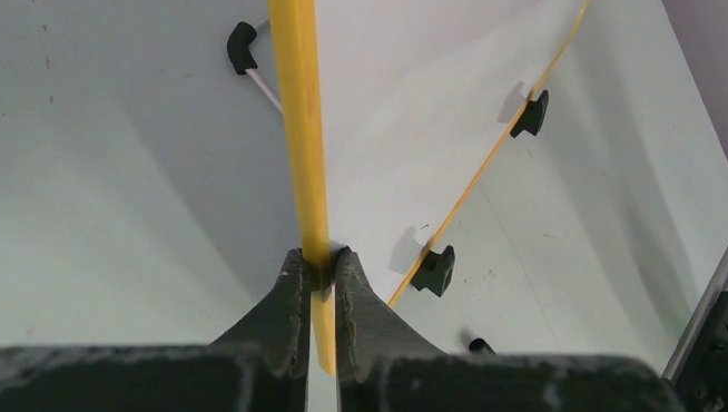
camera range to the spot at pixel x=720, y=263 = 0.551m
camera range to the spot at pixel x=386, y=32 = 0.107m
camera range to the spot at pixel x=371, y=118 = 0.119m
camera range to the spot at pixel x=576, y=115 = 0.418m
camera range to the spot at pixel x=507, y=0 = 0.185m
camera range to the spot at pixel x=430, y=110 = 0.159m
